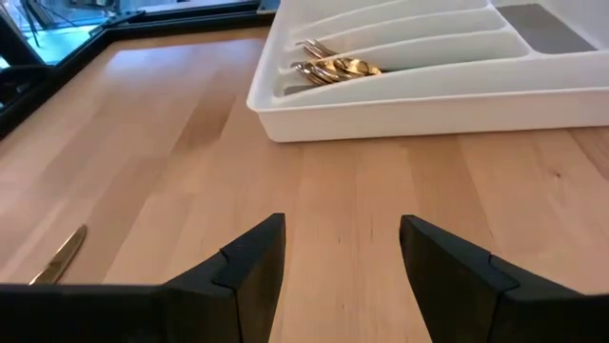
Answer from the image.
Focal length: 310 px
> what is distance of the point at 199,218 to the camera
10.1 in.
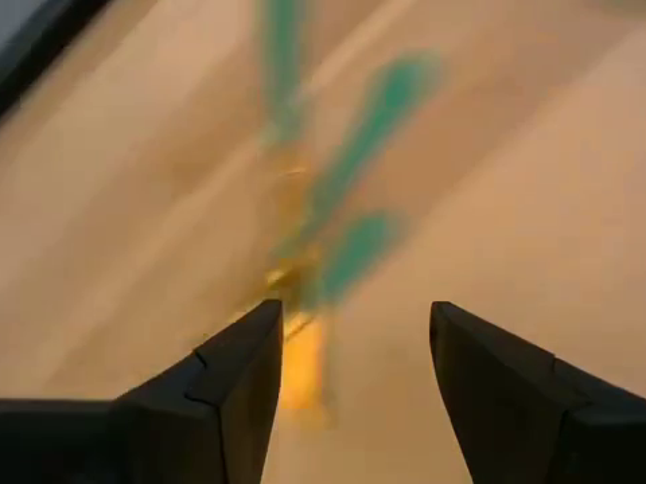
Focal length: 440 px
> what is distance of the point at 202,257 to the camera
8.5 in.
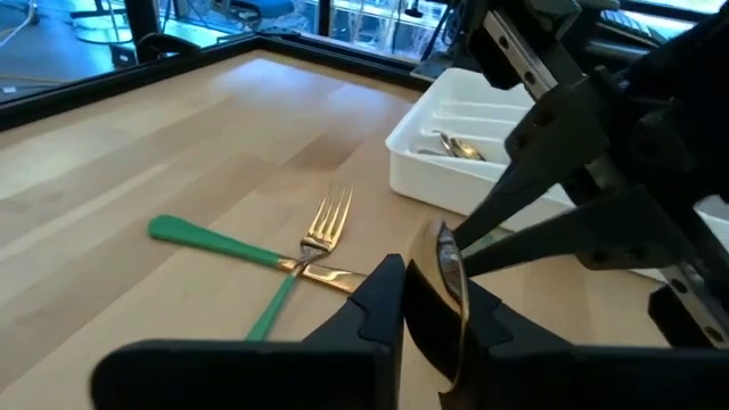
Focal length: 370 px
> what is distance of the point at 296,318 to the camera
9.1 in.
